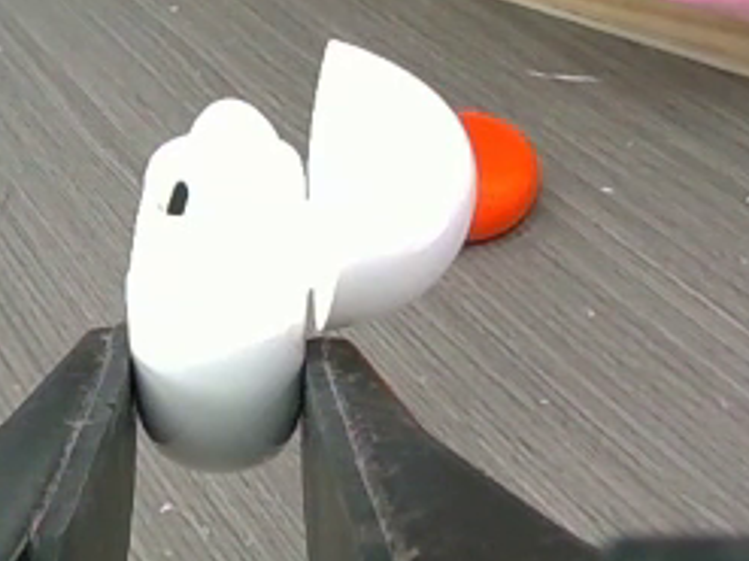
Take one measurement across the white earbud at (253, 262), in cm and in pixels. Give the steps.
Physical span ~ 4.8 cm
Edge pixels: (137, 387), (420, 83)
Span in pixels = sqrt((420 - 137)**2 + (387 - 83)**2) = 415 px
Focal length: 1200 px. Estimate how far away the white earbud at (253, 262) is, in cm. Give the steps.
Depth = focal length * physical span / span in pixels = 1200 * 4.8 / 415 = 13.9 cm
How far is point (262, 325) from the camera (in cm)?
12.7
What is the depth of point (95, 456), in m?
0.105
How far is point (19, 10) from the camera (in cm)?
50.0
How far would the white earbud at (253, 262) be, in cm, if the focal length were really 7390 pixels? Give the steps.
Depth = focal length * physical span / span in pixels = 7390 * 4.8 / 415 = 85.5 cm
